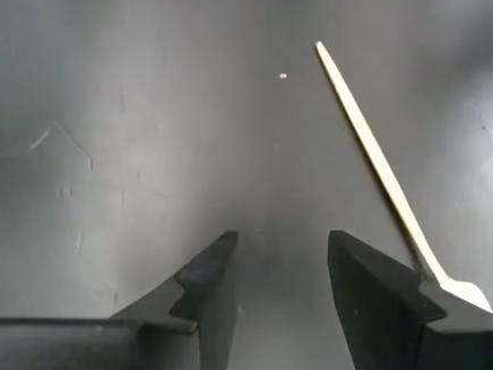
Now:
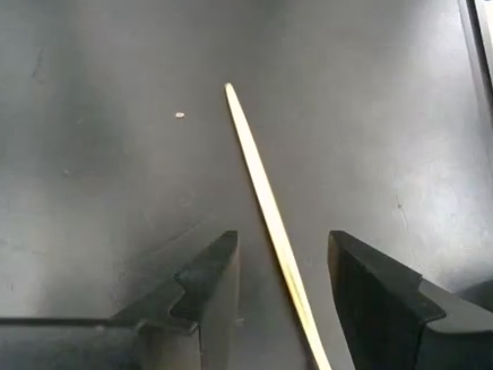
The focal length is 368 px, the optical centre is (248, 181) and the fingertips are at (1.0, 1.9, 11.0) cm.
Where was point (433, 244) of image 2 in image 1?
out of view
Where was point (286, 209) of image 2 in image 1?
[387, 148]
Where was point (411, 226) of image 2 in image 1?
out of view
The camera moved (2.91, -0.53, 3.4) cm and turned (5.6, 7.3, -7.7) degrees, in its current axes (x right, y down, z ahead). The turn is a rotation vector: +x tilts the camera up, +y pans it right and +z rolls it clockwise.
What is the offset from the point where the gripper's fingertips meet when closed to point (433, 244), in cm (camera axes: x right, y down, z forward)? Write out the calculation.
In image 1: out of view, so can't triangulate
Estimated depth ~ 17.7 cm
Right of the camera = (x - centre x) * depth / focal length = (433 - 248) * 17.7 / 368 = 8.9 cm
Down from the camera = (y - centre y) * depth / focal length = (244 - 181) * 17.7 / 368 = 3.0 cm
From the fingertips = (right, down, depth) - fingertips = (8.9, 3.0, 17.7) - (1.0, 1.9, 11.0) = (7.9, 1.1, 6.7) cm
Would the fingertips close on that exact spot? no
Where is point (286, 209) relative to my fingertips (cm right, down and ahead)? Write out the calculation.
In image 1: (387, 148)
Lens distortion: small
Without the rotation = (387, 148) rotated by (-5.6, -7.3, 7.7) degrees = (336, 200)
Disparity in x = 336 - 286 = 50 px
Pixels from centre = 336 - 248 = 88 px
Depth = (focal length * move right - pixels from centre * move ahead) / disparity = (368 * 2.91 - 88 * 3.4) / 50 = (1070.88 - 299.2) / 50 = 771.68 / 50 = 15.4 cm
Right of the camera = (x - centre x) * depth / focal length = (286 - 248) * 15.4 / 368 = 1.6 cm
Down from the camera = (y - centre y) * depth / focal length = (209 - 181) * 15.4 / 368 = 1.2 cm
From the fingertips = (right, down, depth) - fingertips = (1.6, 1.2, 15.4) - (1.0, 1.9, 11.0) = (0.6, -0.7, 4.4) cm
Would the fingertips close on that exact spot? no
